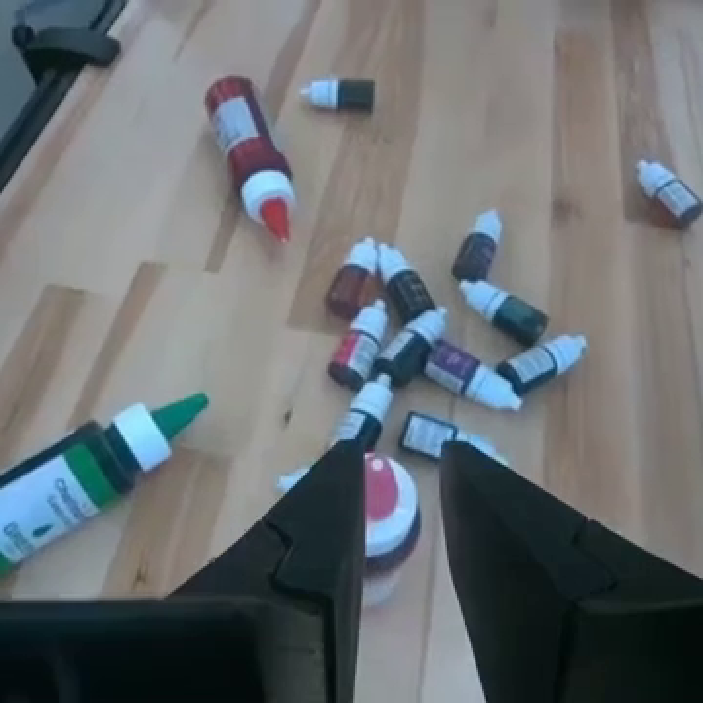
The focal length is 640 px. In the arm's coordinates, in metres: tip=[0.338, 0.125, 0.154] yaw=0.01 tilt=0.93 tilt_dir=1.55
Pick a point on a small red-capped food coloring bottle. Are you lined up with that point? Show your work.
Small red-capped food coloring bottle: pixel (233, 106)
Spot straight below the gripper: (347, 630)
Gap right in the image ~ -0.069 m
Gap up in the image ~ 0.272 m
Image right, in the arm's axes = (cos(yaw), sin(yaw)) = (cos(0.01), sin(0.01)) = (1.000, 0.010)
Image up, in the arm's axes = (-sin(yaw), cos(yaw)) = (-0.010, 1.000)
Move = gap right * image right + gap up * image up = -0.069 * (1.000, 0.010) + 0.272 * (-0.010, 1.000) = (-0.072, 0.271) m
New position = tip + move = (0.338, 0.125) + (-0.072, 0.271) = (0.266, 0.396) m
Length of the move = sqrt((-0.072)**2 + 0.271**2) = 0.280 m
Lined up (within 0.02 m)? 0.280 >= 0.02, so no
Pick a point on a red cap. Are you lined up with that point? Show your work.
Red cap: pixel (272, 211)
Spot straight below the gripper: (347, 630)
Gap right in the image ~ -0.042 m
Gap up in the image ~ 0.202 m
Image right, in the arm's axes = (cos(yaw), sin(yaw)) = (cos(0.01), sin(0.01)) = (1.000, 0.010)
Image up, in the arm's axes = (-sin(yaw), cos(yaw)) = (-0.010, 1.000)
Move = gap right * image right + gap up * image up = -0.042 * (1.000, 0.010) + 0.202 * (-0.010, 1.000) = (-0.044, 0.202) m
New position = tip + move = (0.338, 0.125) + (-0.044, 0.202) = (0.294, 0.327) m
Length of the move = sqrt((-0.044)**2 + 0.202**2) = 0.207 m
Lined up (within 0.02 m)? 0.207 >= 0.02, so no
